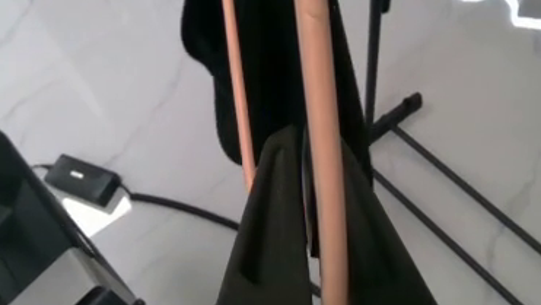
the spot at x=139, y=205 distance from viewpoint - 132 cm.
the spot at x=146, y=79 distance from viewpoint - 153 cm.
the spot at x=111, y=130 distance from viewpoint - 146 cm.
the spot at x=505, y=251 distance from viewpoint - 112 cm.
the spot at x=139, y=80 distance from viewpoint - 153 cm.
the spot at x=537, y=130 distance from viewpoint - 127 cm.
